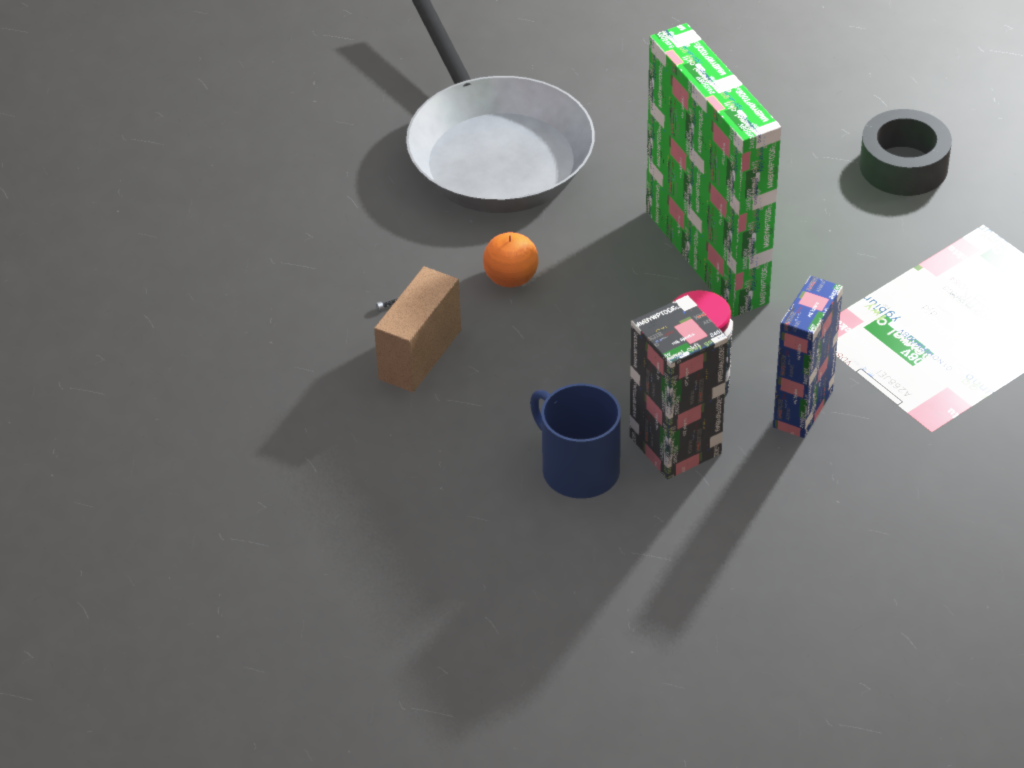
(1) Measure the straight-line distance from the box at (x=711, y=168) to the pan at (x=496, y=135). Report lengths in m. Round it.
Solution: 0.4 metres
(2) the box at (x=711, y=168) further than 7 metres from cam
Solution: no
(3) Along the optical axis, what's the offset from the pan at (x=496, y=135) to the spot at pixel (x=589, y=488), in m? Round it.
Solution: -0.4 metres
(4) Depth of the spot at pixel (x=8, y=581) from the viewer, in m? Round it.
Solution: 2.9 metres
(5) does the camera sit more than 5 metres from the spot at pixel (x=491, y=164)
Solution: no
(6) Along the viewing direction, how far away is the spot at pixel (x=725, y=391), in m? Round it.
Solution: 3.0 metres
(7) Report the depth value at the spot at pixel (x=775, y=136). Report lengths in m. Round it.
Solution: 3.0 metres
